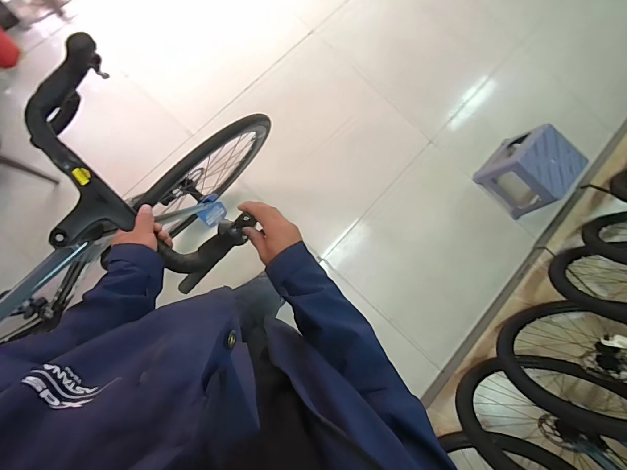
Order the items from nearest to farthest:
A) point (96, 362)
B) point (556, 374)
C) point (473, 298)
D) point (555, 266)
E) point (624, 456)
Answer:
1. point (96, 362)
2. point (624, 456)
3. point (556, 374)
4. point (555, 266)
5. point (473, 298)

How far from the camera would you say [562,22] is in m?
1.73

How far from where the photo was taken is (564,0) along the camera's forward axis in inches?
68.29

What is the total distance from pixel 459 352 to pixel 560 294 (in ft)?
1.45

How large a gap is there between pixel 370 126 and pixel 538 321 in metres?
1.09

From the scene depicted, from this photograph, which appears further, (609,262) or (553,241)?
(553,241)

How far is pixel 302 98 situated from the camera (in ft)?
5.36

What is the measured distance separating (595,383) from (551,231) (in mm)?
645

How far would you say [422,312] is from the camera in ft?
5.18

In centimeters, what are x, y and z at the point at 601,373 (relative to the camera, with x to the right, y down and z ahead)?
(93.4, 44.5, 116.0)

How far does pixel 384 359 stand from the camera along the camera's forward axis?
19.70 inches

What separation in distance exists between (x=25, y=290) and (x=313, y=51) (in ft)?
4.82

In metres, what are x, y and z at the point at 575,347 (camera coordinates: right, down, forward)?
(0.900, 0.385, 1.230)

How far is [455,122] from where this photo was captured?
1629 mm

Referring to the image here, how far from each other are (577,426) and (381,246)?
88.4 cm

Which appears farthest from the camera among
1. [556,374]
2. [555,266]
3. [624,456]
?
[555,266]

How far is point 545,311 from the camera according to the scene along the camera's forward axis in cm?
140.3

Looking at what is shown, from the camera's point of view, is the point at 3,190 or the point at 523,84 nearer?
the point at 3,190

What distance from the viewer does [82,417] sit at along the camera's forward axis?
26.1 centimetres

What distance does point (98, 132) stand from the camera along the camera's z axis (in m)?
1.31

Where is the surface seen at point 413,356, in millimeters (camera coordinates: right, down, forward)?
(392, 472, 1410)

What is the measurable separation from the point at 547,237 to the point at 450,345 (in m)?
0.64
